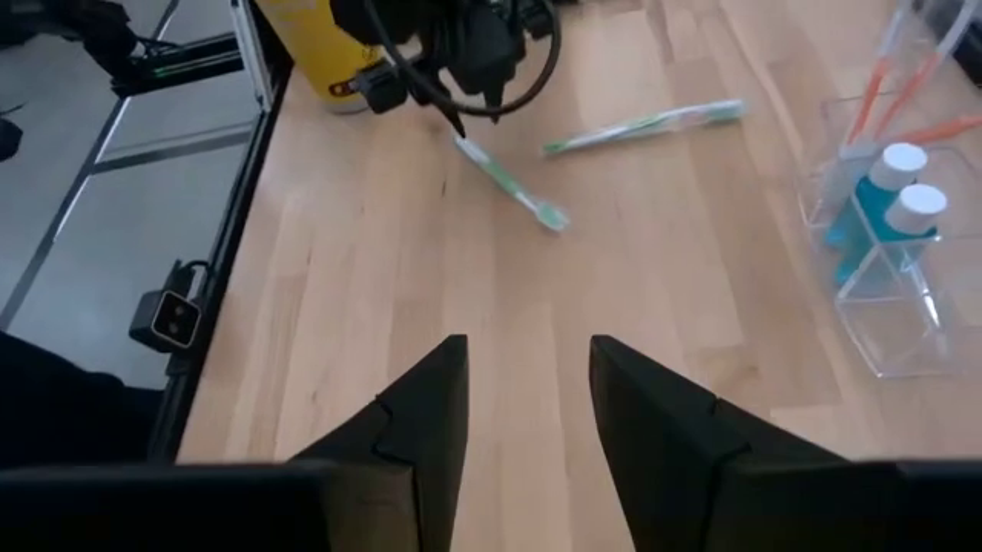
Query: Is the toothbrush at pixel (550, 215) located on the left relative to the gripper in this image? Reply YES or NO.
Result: NO.
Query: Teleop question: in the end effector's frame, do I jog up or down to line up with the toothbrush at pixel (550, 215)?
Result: down
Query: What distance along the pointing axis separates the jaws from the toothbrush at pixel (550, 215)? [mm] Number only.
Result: 344
